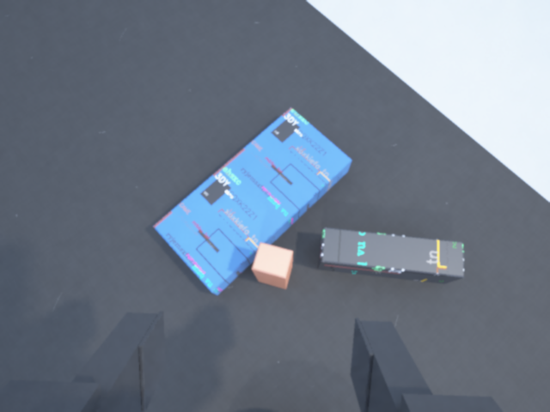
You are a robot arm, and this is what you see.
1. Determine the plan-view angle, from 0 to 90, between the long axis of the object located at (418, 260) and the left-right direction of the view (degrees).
7
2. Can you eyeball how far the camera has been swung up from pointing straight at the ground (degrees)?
19
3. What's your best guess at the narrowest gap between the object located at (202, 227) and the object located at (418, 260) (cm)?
2.1
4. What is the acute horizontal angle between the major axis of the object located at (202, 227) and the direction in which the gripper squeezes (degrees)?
46
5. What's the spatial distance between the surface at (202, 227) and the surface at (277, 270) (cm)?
6.8
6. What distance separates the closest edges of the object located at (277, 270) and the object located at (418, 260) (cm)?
1.7
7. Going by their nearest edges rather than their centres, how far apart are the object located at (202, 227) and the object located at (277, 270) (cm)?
0.5
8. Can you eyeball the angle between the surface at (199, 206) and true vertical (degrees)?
90
